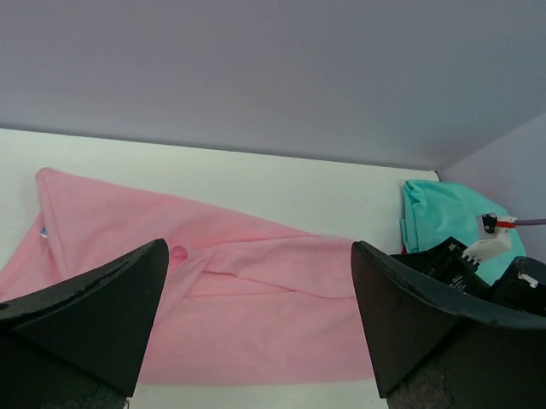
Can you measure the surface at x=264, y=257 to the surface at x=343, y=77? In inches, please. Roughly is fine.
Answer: 11 inches
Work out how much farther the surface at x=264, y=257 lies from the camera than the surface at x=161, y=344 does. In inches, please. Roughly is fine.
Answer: 4 inches
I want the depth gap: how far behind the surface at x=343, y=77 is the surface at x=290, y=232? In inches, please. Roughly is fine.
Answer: 4 inches
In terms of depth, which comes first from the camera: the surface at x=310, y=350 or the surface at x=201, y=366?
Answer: The surface at x=201, y=366
